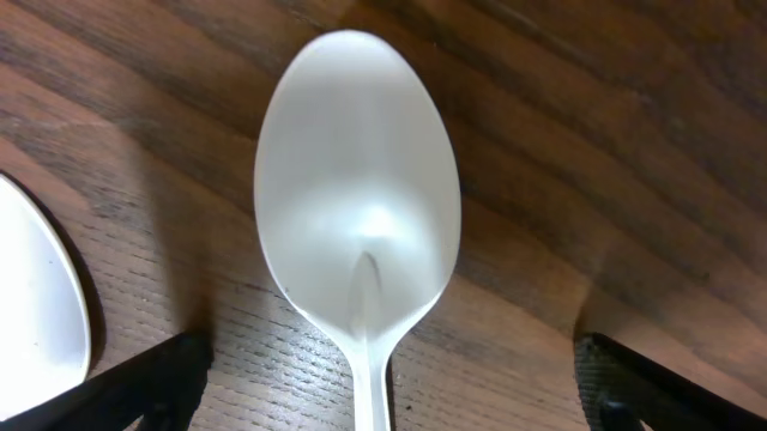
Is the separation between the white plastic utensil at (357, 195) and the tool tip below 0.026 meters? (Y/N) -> N
